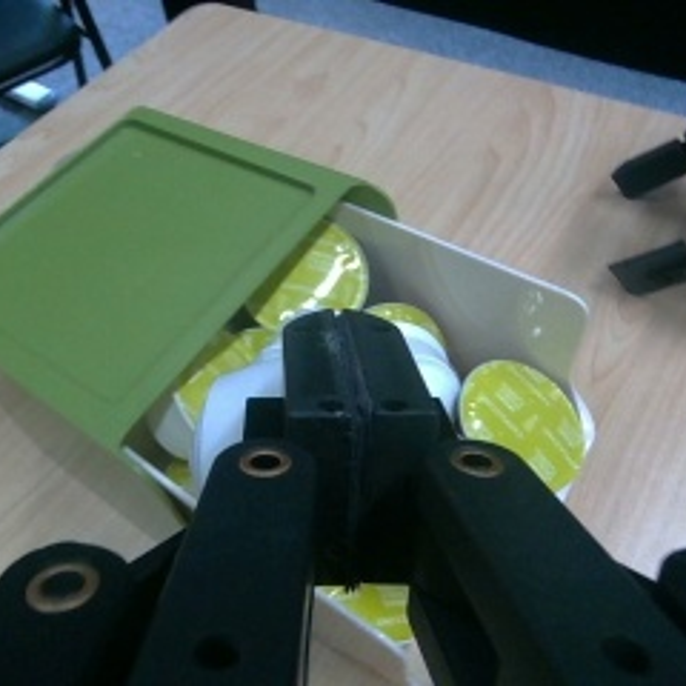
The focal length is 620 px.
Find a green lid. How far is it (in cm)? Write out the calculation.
Location: (92, 287)
Edge pixels: (7, 372), (268, 149)
Span in pixels = sqrt((268 - 7)**2 + (372 - 149)**2) = 343 px
Real span ~ 13.5 cm
Distance = focal length * real span / span in pixels = 620 * 13.5 / 343 = 24.4 cm
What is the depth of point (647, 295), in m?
0.35
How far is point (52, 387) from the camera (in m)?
0.20
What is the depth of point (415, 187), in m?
0.42
